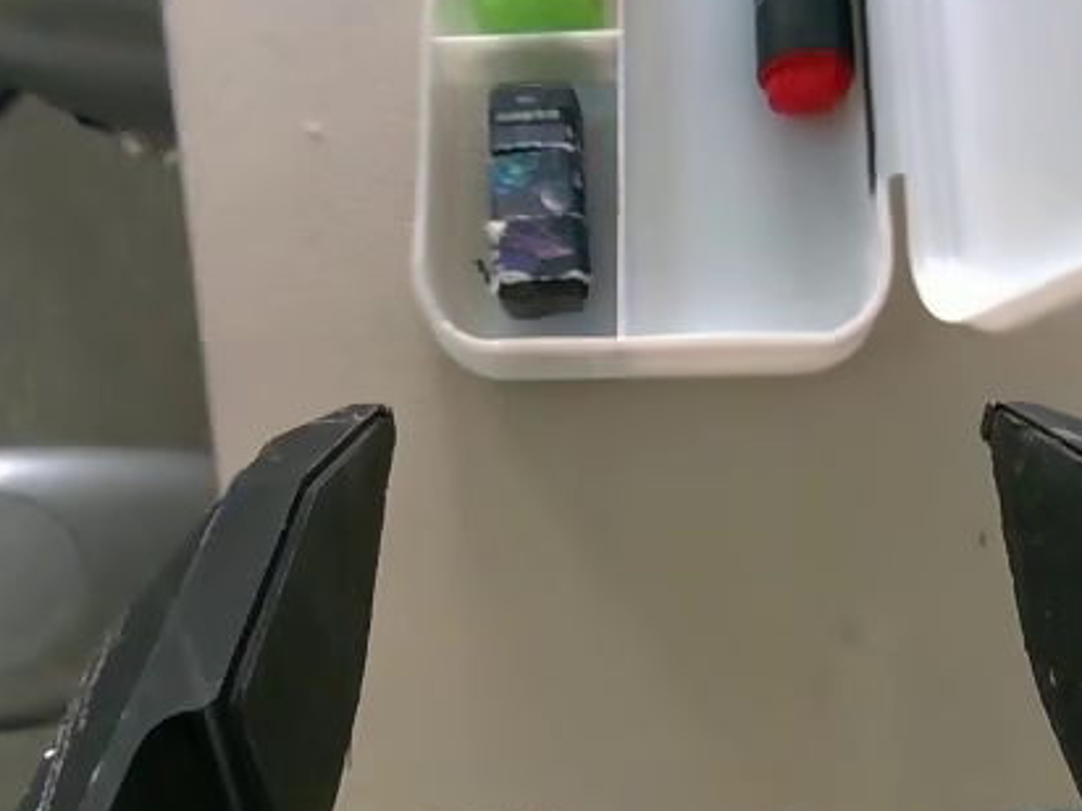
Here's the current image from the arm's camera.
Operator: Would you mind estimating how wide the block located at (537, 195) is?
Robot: 1.8 cm.
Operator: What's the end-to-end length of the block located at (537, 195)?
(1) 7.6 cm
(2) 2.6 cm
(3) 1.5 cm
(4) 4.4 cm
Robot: (4)
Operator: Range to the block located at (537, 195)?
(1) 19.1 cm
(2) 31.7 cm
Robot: (1)
